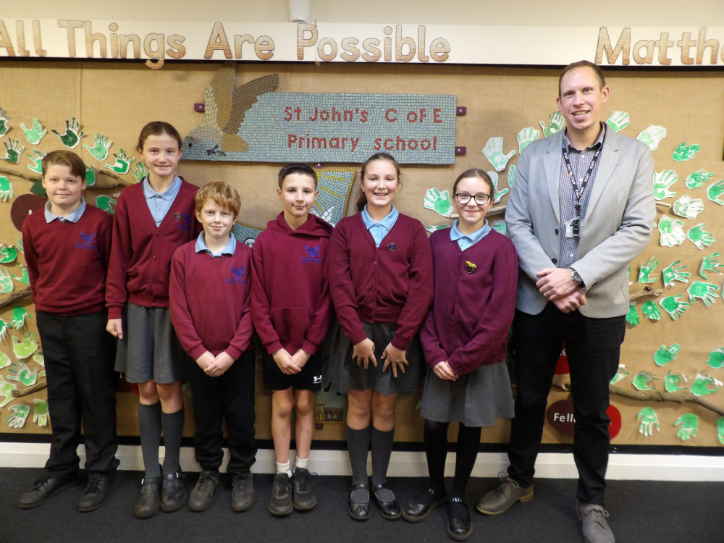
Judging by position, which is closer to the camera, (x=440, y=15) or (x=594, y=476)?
(x=594, y=476)

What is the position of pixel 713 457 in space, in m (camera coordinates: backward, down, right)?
(-2.25, 0.97, 1.84)

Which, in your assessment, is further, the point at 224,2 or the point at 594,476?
the point at 224,2

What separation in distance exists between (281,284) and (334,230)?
0.33 meters

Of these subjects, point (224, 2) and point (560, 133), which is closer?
point (560, 133)

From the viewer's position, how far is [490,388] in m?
1.78

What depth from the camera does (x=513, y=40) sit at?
6.78ft

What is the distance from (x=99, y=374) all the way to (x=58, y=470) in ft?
1.69

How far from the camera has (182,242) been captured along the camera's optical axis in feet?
6.51

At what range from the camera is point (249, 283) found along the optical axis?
1941mm

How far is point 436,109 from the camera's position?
6.98ft

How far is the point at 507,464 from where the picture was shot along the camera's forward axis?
2.24 m

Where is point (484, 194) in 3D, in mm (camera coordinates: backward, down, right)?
(-1781, -318, 507)

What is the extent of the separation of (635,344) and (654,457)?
23.7 inches

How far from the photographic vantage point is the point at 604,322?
175cm

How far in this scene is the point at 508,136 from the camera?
2154mm

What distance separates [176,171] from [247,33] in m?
0.76

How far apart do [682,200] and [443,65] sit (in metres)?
1.37

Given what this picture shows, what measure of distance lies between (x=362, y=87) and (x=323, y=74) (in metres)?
0.20

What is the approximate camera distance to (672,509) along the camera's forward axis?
201 cm

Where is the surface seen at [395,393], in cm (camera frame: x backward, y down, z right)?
(-192, 54, 15)
